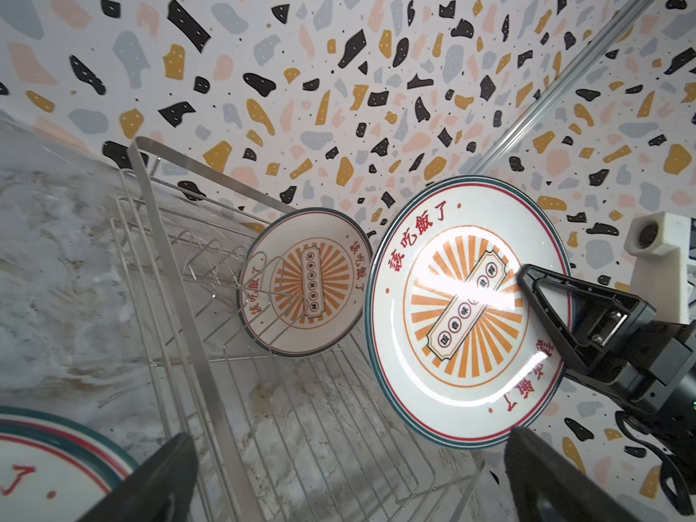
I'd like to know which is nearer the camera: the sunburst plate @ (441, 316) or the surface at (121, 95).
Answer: sunburst plate @ (441, 316)
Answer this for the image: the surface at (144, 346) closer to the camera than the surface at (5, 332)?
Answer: Nope.
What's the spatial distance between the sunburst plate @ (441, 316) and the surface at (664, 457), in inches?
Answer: 8.8
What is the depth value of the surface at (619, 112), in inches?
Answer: 28.7
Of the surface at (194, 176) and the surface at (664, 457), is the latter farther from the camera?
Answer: Nope.
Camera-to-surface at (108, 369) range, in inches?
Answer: 10.0
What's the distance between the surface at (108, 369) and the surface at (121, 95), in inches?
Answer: 14.0
